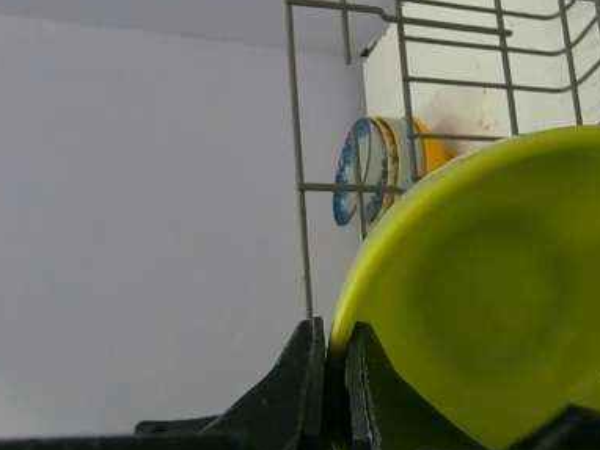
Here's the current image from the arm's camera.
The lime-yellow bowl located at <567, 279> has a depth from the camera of 17.6 centimetres.
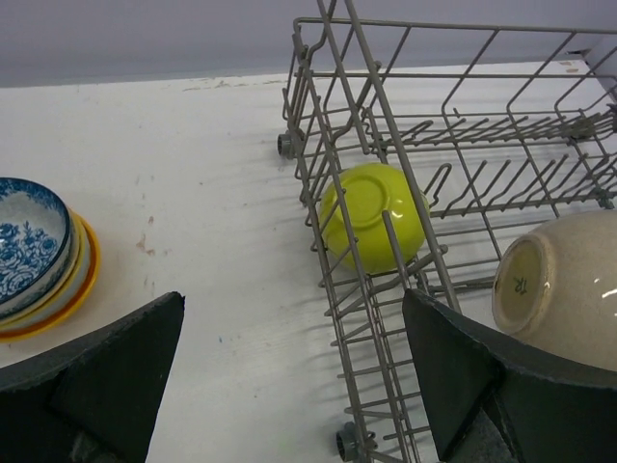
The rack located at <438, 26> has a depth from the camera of 38.2 centimetres.
